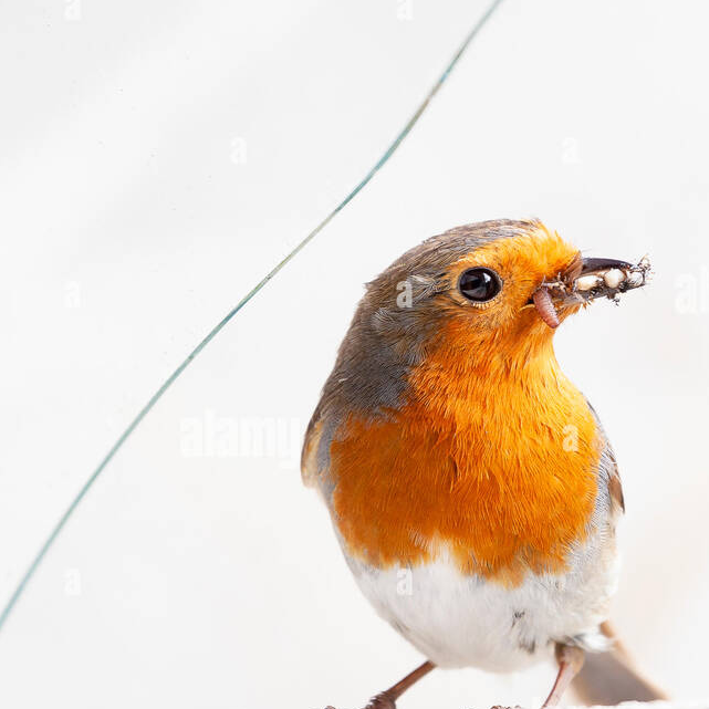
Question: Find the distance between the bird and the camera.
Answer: It's 37.6 cm away.

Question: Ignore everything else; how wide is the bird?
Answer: It measures about 6.2 cm.

